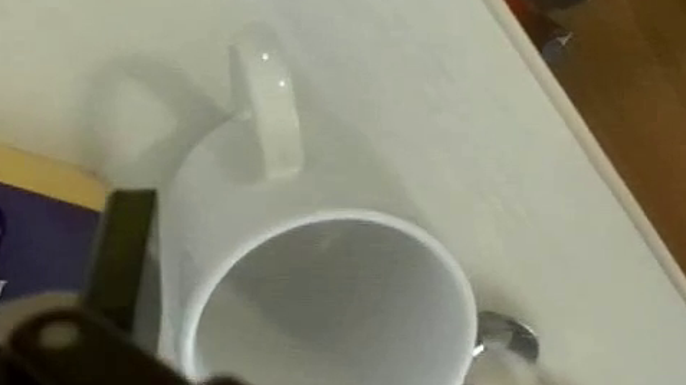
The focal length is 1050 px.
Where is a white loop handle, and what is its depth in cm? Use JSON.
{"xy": [259, 71], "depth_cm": 28.1}
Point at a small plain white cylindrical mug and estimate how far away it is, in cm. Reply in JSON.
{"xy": [317, 293], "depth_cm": 35.1}
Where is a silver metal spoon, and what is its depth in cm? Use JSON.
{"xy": [502, 372], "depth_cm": 39.6}
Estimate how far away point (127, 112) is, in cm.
35.5
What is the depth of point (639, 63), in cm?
108.1
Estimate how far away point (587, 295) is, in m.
0.41
